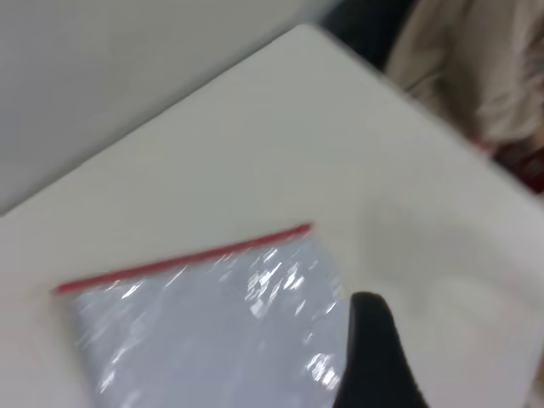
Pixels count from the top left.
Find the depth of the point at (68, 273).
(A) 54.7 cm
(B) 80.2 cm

A

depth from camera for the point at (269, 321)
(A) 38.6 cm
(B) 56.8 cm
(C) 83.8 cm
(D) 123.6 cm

B

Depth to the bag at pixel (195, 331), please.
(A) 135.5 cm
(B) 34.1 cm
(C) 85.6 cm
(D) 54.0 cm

D

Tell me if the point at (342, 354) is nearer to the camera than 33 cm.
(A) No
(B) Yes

A

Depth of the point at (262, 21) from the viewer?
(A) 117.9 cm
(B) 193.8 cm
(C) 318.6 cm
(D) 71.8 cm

D

